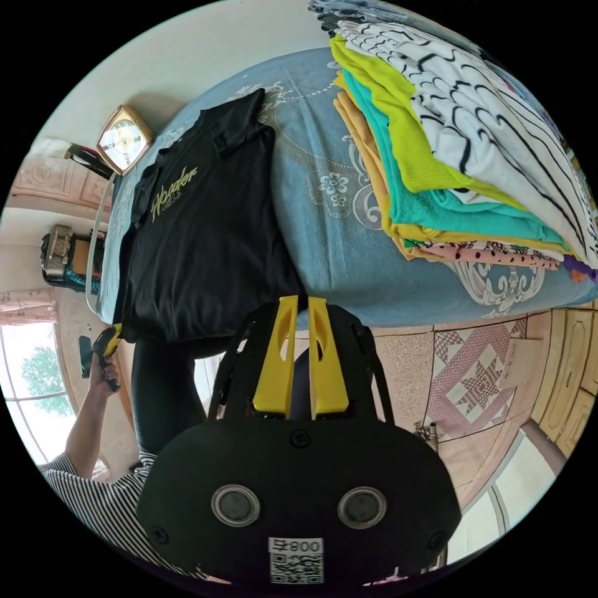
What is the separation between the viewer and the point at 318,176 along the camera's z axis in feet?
0.694

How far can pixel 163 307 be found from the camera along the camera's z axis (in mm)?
313

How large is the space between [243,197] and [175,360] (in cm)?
41.0

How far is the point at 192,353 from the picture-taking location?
417mm

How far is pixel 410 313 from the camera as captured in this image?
194mm

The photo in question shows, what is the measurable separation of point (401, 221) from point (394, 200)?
1.7cm

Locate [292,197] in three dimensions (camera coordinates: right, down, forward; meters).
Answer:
(-0.014, -0.151, 0.222)

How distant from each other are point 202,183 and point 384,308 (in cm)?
41.6

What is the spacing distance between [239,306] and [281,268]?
0.278 feet

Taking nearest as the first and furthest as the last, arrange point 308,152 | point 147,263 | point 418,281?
point 418,281, point 308,152, point 147,263

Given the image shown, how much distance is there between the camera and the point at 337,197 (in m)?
0.203

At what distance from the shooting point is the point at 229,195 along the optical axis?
255 mm

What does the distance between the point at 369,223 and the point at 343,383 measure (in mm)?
190

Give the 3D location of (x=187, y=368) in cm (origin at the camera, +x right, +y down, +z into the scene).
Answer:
(-31.1, 17.2, 39.6)

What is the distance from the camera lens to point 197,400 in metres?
0.390

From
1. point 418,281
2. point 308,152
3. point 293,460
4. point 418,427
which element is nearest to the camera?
point 293,460

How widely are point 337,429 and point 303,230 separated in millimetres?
215

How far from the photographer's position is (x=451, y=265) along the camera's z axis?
160mm

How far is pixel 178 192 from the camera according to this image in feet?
1.043

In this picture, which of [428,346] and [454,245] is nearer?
[454,245]

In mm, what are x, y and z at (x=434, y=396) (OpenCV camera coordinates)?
(673, 466, 664)

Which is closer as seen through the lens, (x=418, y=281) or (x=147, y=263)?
(x=418, y=281)

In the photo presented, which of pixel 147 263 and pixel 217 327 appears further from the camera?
pixel 147 263
